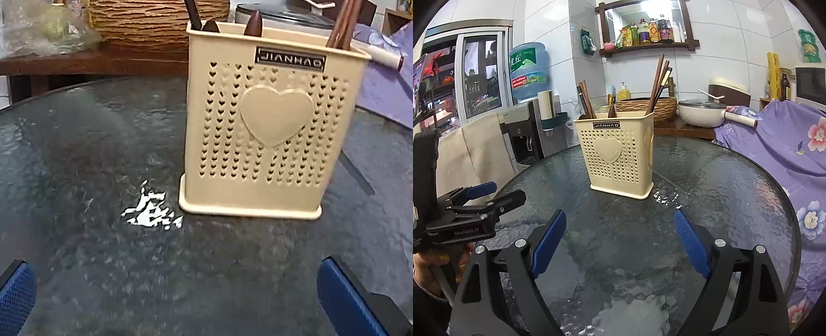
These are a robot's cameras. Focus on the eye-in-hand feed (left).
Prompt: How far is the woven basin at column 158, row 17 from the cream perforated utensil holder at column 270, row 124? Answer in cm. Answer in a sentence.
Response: As the crow flies, the woven basin at column 158, row 17 to the cream perforated utensil holder at column 270, row 124 is 59 cm.

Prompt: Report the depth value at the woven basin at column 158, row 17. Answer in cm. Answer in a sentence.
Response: Along the camera's viewing axis, the woven basin at column 158, row 17 is 75 cm out.

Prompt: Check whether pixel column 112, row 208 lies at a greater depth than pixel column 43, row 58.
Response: No.

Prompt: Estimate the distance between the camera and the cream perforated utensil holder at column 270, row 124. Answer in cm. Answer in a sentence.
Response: The distance from the camera to the cream perforated utensil holder at column 270, row 124 is 26 cm.

